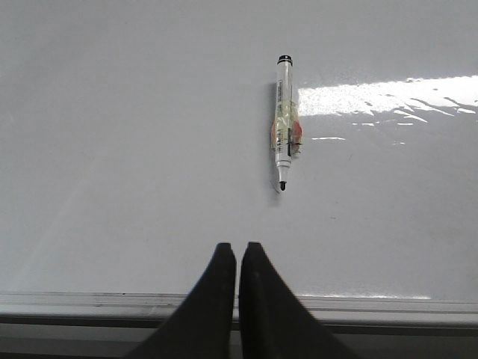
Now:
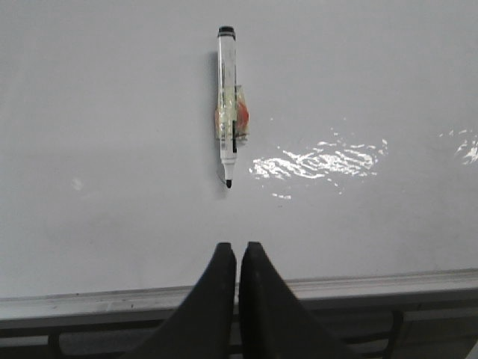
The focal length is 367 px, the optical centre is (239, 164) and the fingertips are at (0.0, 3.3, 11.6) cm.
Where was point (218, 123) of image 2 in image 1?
[274, 133]
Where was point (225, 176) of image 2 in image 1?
[279, 181]
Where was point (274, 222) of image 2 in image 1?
[327, 233]
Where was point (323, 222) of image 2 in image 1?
[380, 236]
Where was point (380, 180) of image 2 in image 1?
[439, 196]
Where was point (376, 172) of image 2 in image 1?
[435, 187]
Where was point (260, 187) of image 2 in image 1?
[313, 198]
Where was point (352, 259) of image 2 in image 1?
[414, 280]
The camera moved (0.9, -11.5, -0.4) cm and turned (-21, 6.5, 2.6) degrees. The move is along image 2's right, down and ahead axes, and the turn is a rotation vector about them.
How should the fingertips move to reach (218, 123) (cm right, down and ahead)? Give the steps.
Same point in image 1: (274, 133)
Lens distortion: small
With the camera's turn undone = (274, 133) rotated by (21, -6.5, -2.6) degrees = (228, -14)
Parallax in y = -14 − 123 = -137 px
Pixels from centre = -14 − 164 = -178 px
Depth = (focal length × move down − pixels from centre × move ahead) ÷ parallax = (367 × (-11.5) − (-178) × (-0.4)) ÷ (-137) = (-4220.5 − 71.2) ÷ (-137) = -4291.7 ÷ (-137) = 31.3 cm
Right of the camera = (x − centre x) × depth ÷ focal length = (218 − 239) × 31.3 ÷ 367 = -1.8 cm
Down from the camera = (y − centre y) × depth ÷ focal length = (123 − 164) × 31.3 ÷ 367 = -3.5 cm
From the fingertips = (right, down, depth) − fingertips = (-1.8, -3.5, 31.3) − (0.0, 3.3, 11.6) = (-1.8, -6.8, 19.7) cm
Would the fingertips close on that exact spot? no
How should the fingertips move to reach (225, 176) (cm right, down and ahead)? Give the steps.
Same point in image 1: (279, 181)
Lens distortion: small
With the camera's turn undone = (279, 181) rotated by (21, -6.5, -2.6) degrees = (235, 42)
Parallax in y = 42 − 176 = -134 px
Pixels from centre = 42 − 164 = -122 px
Depth = (focal length × move down − pixels from centre × move ahead) ÷ parallax = (367 × (-11.5) − (-122) × (-0.4)) ÷ (-134) = (-4220.5 − 48.8) ÷ (-134) = -4269.3 ÷ (-134) = 31.9 cm
Right of the camera = (x − centre x) × depth ÷ focal length = (225 − 239) × 31.9 ÷ 367 = -1.2 cm
Down from the camera = (y − centre y) × depth ÷ focal length = (176 − 164) × 31.9 ÷ 367 = 1.0 cm
From the fingertips = (right, down, depth) − fingertips = (-1.2, 1.0, 31.9) − (0.0, 3.3, 11.6) = (-1.2, -2.3, 20.3) cm
Would the fingertips close on that exact spot? no
